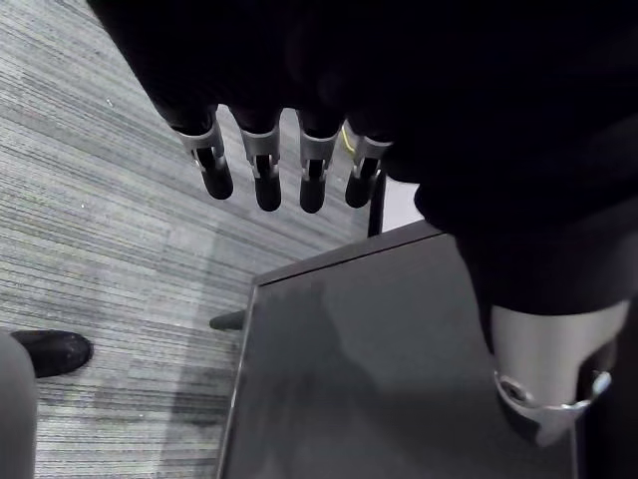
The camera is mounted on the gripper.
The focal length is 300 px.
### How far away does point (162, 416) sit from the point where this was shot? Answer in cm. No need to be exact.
53cm

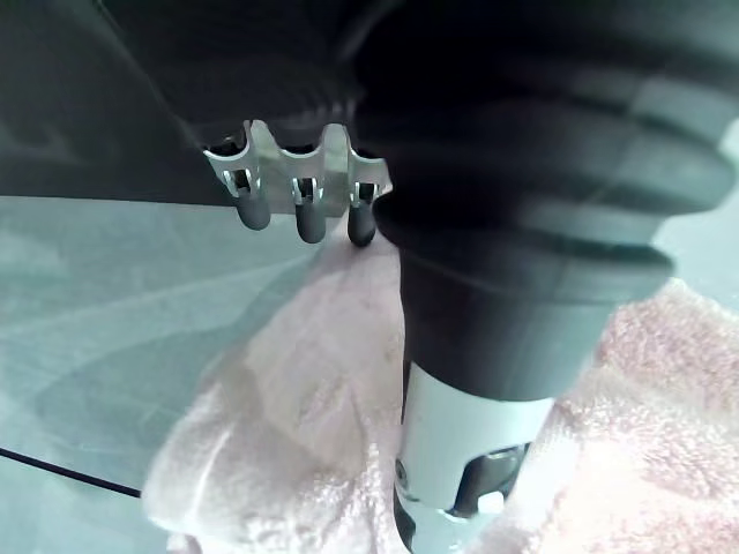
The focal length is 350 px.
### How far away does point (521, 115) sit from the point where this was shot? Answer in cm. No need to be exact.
5cm

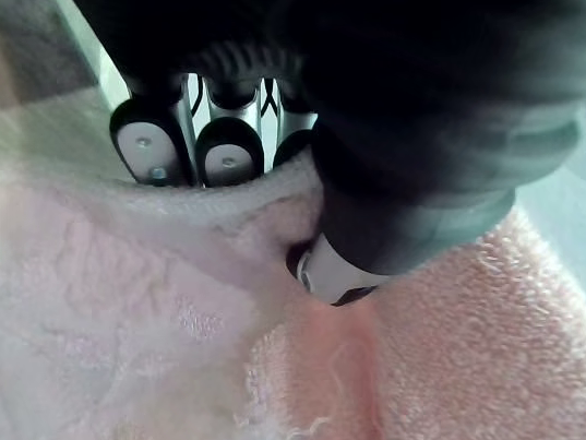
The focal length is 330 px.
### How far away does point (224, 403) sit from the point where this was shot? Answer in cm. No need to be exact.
13cm

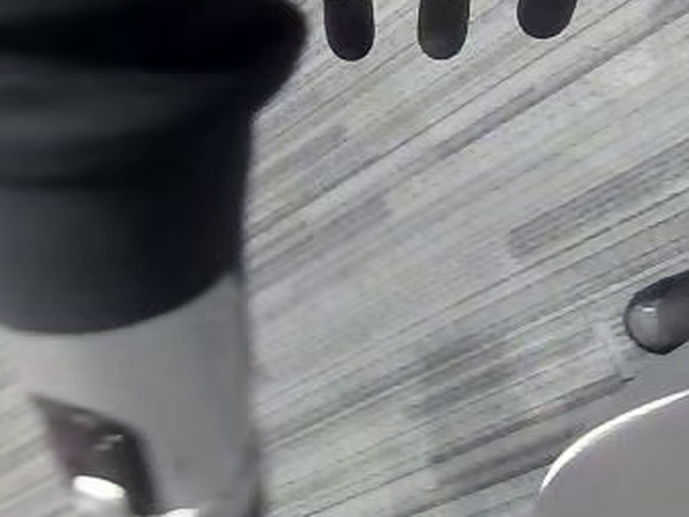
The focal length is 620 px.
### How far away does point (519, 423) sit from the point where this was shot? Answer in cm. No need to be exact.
64cm

